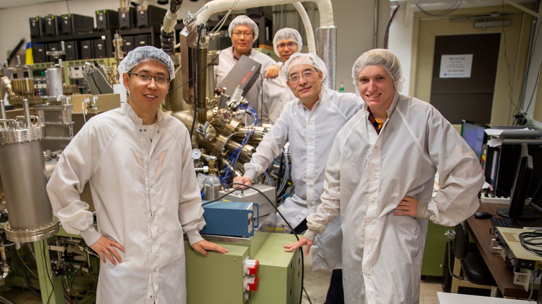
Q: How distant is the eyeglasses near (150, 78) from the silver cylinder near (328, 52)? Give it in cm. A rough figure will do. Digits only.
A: 125
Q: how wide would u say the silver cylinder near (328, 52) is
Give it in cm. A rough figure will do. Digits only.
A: 12
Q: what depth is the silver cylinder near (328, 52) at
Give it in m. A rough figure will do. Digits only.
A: 2.54
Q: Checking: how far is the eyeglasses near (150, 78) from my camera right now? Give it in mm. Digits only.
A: 1604
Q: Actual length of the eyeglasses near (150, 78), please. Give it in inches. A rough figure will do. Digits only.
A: 6
